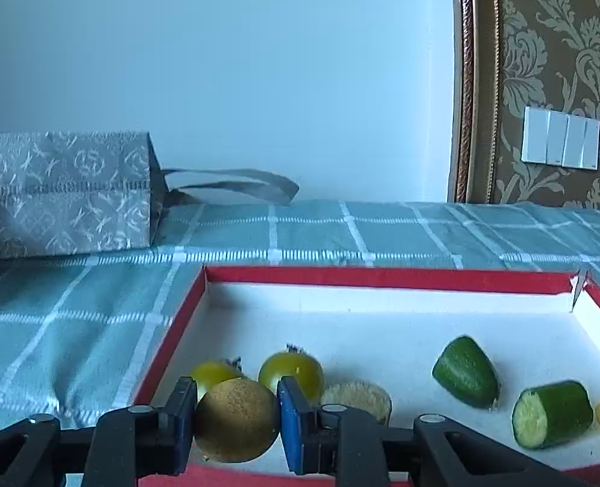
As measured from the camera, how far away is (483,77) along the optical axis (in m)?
0.604

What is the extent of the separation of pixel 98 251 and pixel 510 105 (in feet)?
2.021

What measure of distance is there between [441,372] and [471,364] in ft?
0.061

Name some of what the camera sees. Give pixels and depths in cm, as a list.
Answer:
- round brown fruit (237, 428): 11.7 cm
- red tray (392, 278): 33.2 cm

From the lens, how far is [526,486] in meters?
0.065

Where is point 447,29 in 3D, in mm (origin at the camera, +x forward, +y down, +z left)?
(605, -324, -230)

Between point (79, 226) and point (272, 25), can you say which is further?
point (272, 25)

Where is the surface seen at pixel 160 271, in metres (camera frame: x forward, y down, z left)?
(0.388, 0.024, 0.124)

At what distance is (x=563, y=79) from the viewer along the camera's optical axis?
62.2 centimetres

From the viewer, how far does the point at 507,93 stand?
24.53 inches

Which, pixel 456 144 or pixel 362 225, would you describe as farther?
pixel 456 144

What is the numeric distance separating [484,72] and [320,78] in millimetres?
254

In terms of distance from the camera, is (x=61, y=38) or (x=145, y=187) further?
(x=61, y=38)

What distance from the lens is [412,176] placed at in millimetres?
742

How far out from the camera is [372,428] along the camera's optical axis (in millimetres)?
91

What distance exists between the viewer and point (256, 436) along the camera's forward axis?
0.389ft

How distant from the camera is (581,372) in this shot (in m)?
0.263

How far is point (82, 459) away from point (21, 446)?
0.048ft
